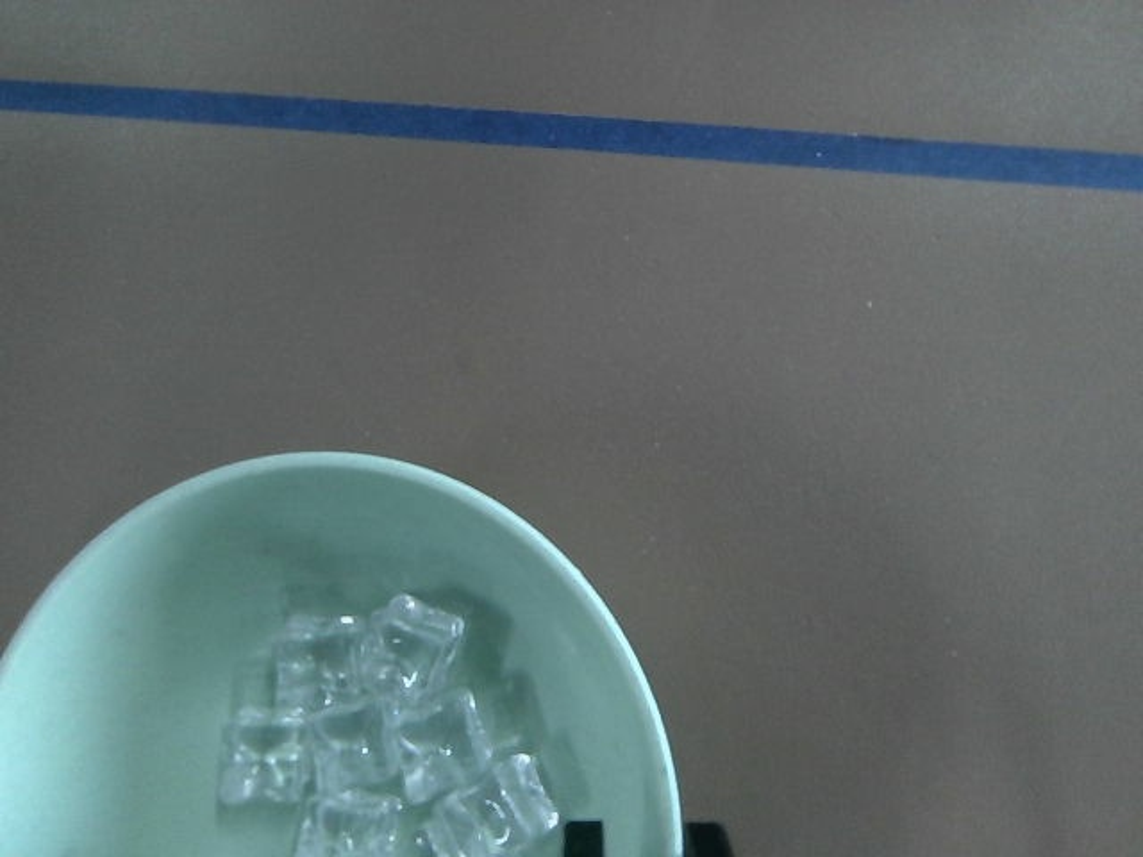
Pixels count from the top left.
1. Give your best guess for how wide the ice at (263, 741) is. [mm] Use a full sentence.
The ice at (263, 741) has a width of 21 mm.
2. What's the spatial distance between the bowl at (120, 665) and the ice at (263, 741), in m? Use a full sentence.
The straight-line distance between the bowl at (120, 665) and the ice at (263, 741) is 0.037 m.
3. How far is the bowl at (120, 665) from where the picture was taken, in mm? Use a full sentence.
In this image, the depth of the bowl at (120, 665) is roughly 176 mm.
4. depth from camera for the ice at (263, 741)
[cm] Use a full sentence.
The ice at (263, 741) has a depth from the camera of 19.4 cm.
